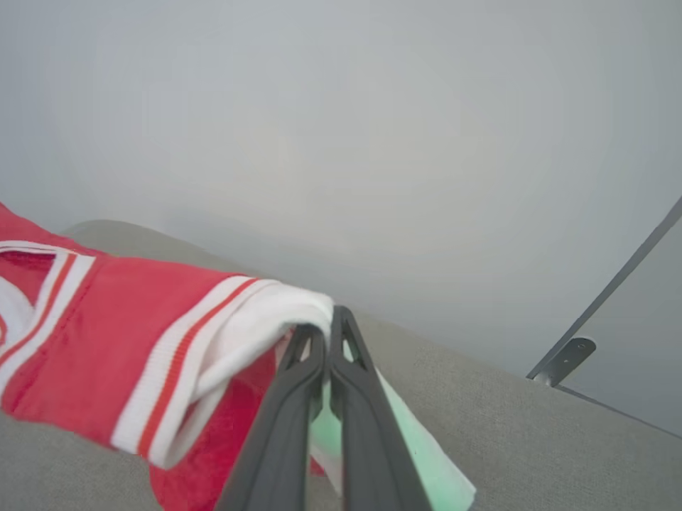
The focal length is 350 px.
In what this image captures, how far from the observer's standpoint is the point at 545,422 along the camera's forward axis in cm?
41.5

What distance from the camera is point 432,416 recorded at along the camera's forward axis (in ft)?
1.300

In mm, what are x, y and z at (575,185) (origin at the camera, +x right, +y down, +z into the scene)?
(299, -90, 458)

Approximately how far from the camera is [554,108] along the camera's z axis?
16.07 inches

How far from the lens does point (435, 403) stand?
410mm

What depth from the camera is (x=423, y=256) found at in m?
0.614

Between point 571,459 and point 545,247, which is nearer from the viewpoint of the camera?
point 571,459

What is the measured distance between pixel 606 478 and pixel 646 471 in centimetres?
5.9

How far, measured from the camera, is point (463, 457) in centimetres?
36.6

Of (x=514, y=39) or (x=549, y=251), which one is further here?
(x=549, y=251)

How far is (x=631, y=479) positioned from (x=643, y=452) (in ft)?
0.154

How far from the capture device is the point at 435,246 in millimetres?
593

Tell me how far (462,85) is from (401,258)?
0.977 feet

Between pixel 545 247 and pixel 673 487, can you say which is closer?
pixel 673 487

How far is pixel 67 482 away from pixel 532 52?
0.643 metres

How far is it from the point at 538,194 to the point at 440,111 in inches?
6.88

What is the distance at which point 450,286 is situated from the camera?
638 mm

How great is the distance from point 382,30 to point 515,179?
25.6cm

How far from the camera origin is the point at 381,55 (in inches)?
16.87

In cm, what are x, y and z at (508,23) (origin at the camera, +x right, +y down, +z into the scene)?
(17.6, -24.4, 36.9)

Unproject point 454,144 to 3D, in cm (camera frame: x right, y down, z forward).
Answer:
(15.0, -14.8, 47.3)
